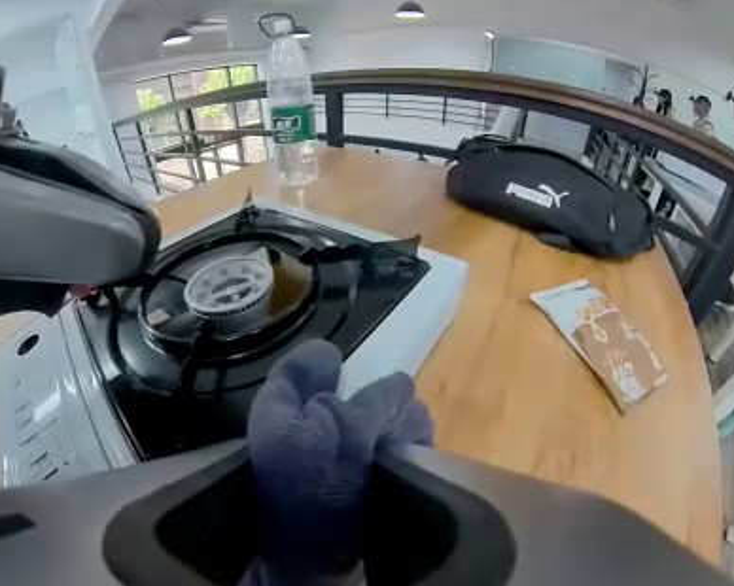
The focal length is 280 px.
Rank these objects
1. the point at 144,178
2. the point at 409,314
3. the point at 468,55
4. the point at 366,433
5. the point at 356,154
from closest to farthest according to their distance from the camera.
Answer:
the point at 366,433 < the point at 409,314 < the point at 356,154 < the point at 144,178 < the point at 468,55

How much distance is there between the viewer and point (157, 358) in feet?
0.440

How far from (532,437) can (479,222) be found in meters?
0.353

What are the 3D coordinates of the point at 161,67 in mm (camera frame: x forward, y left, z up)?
(3493, 3494, 4145)

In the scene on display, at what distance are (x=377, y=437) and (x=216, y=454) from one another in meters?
0.054

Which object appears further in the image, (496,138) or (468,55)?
(468,55)

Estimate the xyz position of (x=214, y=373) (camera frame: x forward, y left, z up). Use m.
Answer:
(0.131, 0.078, -0.042)

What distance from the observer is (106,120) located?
2.117 metres

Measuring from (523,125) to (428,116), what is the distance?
1.785 metres

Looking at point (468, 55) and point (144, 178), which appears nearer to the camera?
point (144, 178)

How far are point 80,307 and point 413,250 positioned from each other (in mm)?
269

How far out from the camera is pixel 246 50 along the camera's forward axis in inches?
171.81

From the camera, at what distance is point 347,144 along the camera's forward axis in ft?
3.262

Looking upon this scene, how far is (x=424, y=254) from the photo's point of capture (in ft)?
0.726

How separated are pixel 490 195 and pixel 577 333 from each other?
0.898 feet

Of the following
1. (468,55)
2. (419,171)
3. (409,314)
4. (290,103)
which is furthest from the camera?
(468,55)

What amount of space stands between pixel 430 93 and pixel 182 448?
3.048 feet

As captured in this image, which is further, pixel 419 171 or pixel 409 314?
pixel 419 171

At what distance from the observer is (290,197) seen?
526 mm

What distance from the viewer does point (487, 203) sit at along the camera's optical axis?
1.499 ft

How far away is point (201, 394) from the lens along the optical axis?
0.396 ft

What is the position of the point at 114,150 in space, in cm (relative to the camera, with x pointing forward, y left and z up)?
(236.6, 291.2, 174.1)

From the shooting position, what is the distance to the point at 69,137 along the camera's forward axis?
92.45 inches
